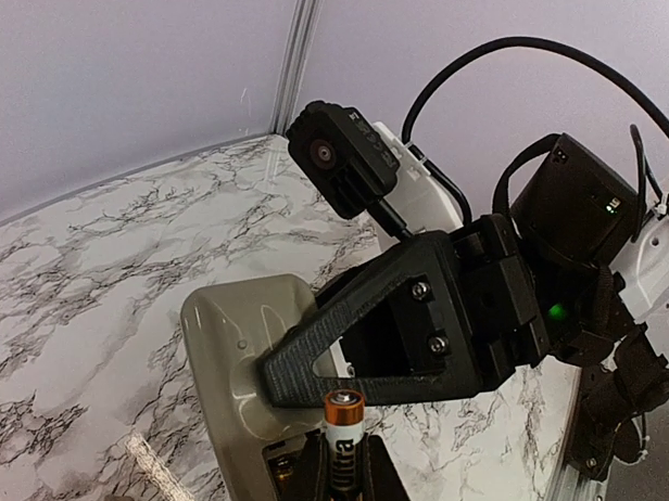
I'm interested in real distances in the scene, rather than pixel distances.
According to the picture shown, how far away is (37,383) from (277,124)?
27.11 inches

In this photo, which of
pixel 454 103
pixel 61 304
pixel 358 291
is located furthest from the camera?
pixel 454 103

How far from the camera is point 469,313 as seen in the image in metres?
0.134

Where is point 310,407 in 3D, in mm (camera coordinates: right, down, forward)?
(-7, 47, 103)

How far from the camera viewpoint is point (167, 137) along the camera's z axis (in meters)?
0.582

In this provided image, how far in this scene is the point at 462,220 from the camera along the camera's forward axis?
0.578ft

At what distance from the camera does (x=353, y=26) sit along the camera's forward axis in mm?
607

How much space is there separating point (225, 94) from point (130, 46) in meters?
0.225

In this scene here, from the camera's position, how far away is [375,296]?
4.83 inches

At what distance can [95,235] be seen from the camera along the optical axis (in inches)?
15.85

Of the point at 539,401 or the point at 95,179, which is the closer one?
the point at 539,401

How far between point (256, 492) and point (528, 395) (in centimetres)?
39.5

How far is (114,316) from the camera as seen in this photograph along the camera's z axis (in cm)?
32.8

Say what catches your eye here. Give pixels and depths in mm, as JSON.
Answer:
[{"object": "battery", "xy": [343, 422], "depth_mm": 80}, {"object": "remote", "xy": [231, 330], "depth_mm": 109}]

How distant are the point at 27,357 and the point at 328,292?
1.063 feet

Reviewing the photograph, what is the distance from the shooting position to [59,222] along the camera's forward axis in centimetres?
40.1

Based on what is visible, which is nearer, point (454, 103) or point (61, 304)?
point (61, 304)

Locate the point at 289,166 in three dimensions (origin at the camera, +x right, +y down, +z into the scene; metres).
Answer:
(-0.082, -0.152, 0.650)
